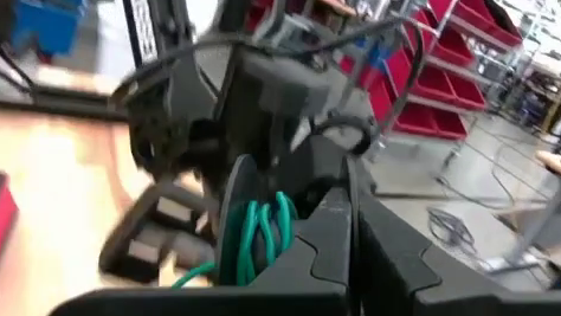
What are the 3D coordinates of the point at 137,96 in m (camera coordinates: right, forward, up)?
(-0.115, 0.319, 0.050)

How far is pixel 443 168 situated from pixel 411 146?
1.270 ft

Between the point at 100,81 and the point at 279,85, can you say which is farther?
the point at 100,81

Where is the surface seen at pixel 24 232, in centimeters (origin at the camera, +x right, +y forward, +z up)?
(-24.8, 39.7, -7.2)

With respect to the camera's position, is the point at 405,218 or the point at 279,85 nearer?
the point at 279,85

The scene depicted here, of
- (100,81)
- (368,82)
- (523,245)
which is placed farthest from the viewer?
(368,82)

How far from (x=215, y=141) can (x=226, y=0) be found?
14.949ft

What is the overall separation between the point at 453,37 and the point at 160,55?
3.06 m

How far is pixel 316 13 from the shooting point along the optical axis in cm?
385.6

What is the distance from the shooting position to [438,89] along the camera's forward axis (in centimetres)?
305.1

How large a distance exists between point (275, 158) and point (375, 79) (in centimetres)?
314.9

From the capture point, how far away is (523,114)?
15.672 feet

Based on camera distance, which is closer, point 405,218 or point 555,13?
point 405,218

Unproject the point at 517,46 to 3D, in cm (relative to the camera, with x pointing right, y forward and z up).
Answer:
(202.7, 304.1, 94.9)

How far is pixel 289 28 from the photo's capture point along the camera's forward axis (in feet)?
11.61

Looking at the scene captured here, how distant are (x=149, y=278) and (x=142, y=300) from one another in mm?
190

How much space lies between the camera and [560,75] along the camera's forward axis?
14.414 ft

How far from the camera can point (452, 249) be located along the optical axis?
2.27 metres

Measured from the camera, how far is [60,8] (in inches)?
70.01

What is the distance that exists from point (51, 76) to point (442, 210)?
2.61m

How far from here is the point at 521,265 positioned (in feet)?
7.78

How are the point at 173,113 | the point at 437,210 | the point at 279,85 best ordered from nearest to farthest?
1. the point at 279,85
2. the point at 173,113
3. the point at 437,210

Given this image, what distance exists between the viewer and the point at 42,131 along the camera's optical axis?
54.6 centimetres
